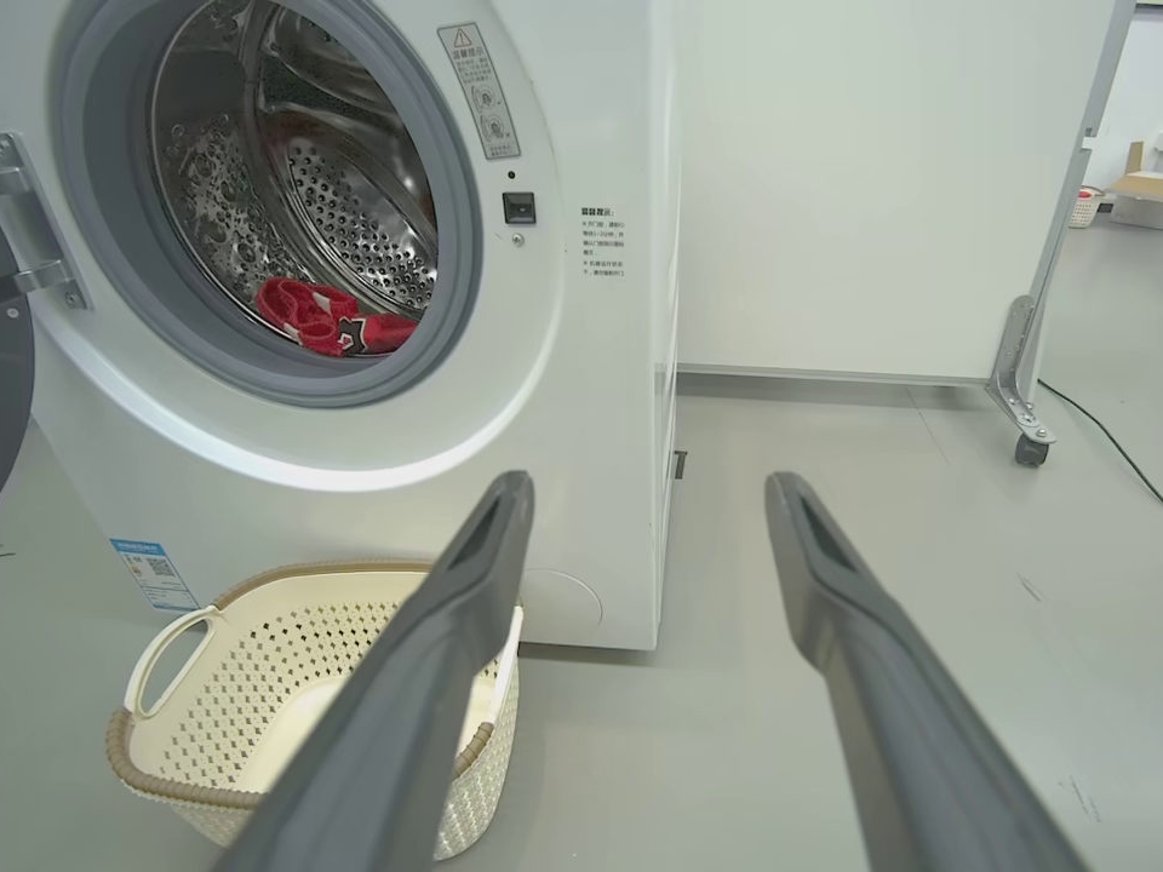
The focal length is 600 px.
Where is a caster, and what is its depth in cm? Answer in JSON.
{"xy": [1032, 449], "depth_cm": 87.7}
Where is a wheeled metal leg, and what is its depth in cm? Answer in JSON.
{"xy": [1017, 349], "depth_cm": 95.5}
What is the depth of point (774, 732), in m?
0.53
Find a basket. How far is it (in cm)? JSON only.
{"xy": [204, 746], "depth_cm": 45.8}
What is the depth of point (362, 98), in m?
0.64
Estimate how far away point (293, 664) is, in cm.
54.9
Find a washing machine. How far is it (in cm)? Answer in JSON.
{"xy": [155, 167], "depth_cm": 46.2}
